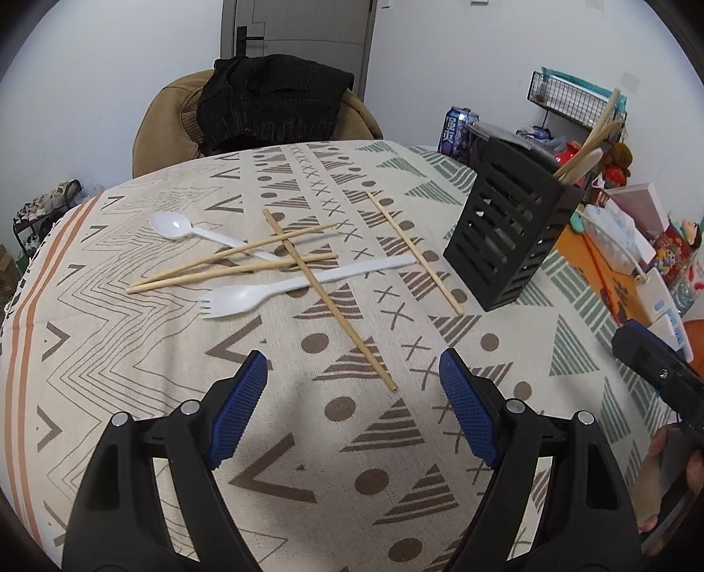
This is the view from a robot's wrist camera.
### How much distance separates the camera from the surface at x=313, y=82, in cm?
42.7 cm

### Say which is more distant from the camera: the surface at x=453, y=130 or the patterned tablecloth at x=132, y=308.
the surface at x=453, y=130

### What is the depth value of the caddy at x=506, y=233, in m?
0.174 m

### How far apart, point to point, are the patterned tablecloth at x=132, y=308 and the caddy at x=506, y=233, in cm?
29.6 cm

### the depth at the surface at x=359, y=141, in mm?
463 mm

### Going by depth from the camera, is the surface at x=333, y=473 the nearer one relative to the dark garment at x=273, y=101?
yep

